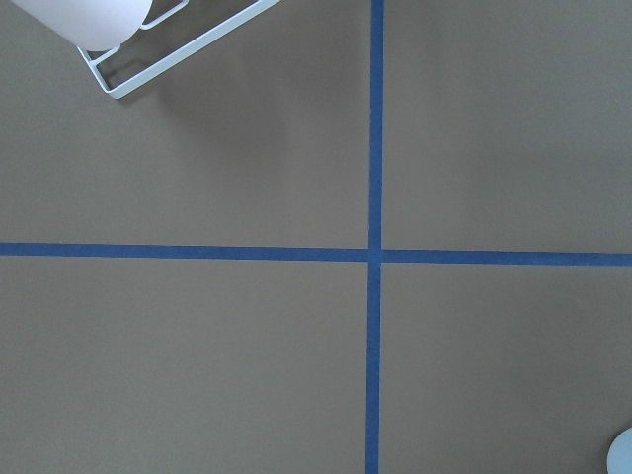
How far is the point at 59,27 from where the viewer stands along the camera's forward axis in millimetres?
258

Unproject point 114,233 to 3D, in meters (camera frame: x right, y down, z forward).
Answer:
(-0.158, -0.005, 0.358)

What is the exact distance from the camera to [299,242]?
0.35 m

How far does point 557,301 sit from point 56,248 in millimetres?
386

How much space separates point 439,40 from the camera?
355 millimetres

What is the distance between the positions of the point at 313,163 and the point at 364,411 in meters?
0.19

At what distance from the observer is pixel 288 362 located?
0.35 meters

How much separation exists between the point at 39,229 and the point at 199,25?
204 millimetres

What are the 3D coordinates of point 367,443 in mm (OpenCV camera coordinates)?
(38, 153, 344)

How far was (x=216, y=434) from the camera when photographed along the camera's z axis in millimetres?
348

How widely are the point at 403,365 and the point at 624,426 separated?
16.9 cm

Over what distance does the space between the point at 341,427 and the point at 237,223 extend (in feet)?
0.57

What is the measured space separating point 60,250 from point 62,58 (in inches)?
6.01

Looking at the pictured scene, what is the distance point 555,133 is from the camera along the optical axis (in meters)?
0.35

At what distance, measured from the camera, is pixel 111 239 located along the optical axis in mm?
357

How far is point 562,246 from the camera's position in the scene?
34.5 centimetres

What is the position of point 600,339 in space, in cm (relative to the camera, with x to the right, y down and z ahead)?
(21.2, 7.4, 34.2)

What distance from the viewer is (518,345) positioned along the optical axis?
343 millimetres
